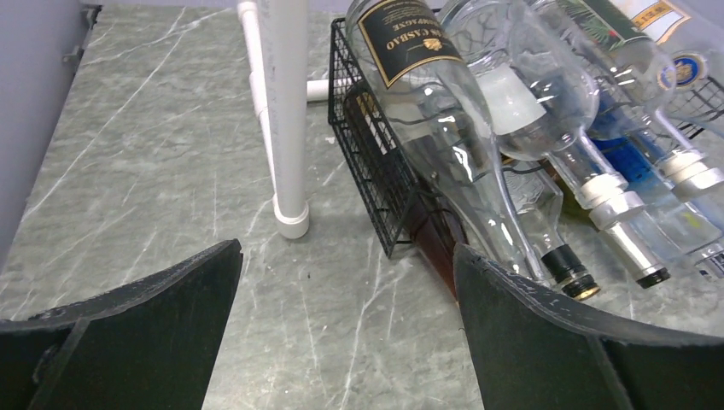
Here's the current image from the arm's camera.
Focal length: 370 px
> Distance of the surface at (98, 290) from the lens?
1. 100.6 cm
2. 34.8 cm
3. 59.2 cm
2
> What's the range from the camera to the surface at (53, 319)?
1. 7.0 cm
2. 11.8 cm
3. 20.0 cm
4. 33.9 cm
1
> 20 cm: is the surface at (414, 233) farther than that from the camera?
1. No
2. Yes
2
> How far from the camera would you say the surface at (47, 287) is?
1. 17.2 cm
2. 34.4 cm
2
